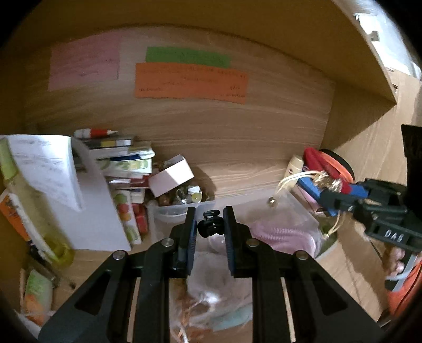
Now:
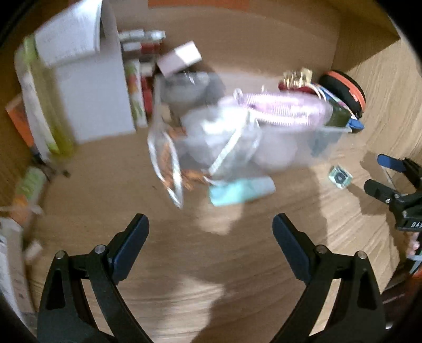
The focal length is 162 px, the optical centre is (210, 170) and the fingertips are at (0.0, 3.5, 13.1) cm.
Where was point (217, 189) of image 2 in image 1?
[218, 318]
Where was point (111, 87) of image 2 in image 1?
[102, 216]
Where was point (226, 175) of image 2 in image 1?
[225, 313]
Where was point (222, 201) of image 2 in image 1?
[222, 326]
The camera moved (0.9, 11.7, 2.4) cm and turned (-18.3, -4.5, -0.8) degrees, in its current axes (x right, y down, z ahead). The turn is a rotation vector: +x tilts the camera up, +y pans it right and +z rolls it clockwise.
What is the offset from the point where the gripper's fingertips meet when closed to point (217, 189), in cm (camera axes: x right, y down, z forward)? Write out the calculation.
Same point in image 1: (218, 318)
Lens distortion: too large to triangulate
Depth ≈ 16.0 cm
Right of the camera = (x - centre x) × depth / focal length = (217 - 210) × 16.0 / 162 = 0.7 cm
Down from the camera = (y - centre y) × depth / focal length = (189 - 170) × 16.0 / 162 = 1.9 cm
Offset = (right, down, depth) - fingertips = (0.7, 1.9, 16.0) - (0.0, 3.5, 13.1) = (0.7, -1.6, 2.9) cm
Between the fingers? no
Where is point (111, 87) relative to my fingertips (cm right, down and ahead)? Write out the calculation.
Same point in image 1: (102, 216)
Lens distortion: too large to triangulate
Depth ≈ 17.3 cm
Right of the camera ≈ -13.9 cm
Down from the camera ≈ -11.6 cm
Offset = (right, down, depth) - fingertips = (-13.9, -11.6, 17.3) - (0.0, 3.5, 13.1) = (-13.9, -15.1, 4.2) cm
Between the fingers? no
